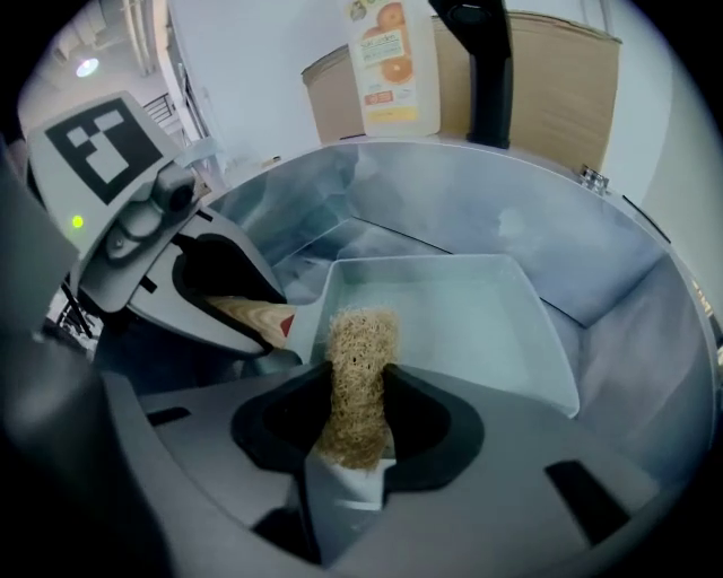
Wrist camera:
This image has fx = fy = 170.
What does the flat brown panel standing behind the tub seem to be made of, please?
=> It seems to be made of cardboard.
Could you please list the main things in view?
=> Grippers, scrubber, pan-like tray, metallic tub, bottle, cardboard
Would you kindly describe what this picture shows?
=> A gripper holds a tan, rough-textured block over a pale tray in a large grey tub, while a second gripper on the left holds a wooden-looking handle.
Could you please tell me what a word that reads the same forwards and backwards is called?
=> A palindrome
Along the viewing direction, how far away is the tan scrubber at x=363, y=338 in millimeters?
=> Roughly 101 mm
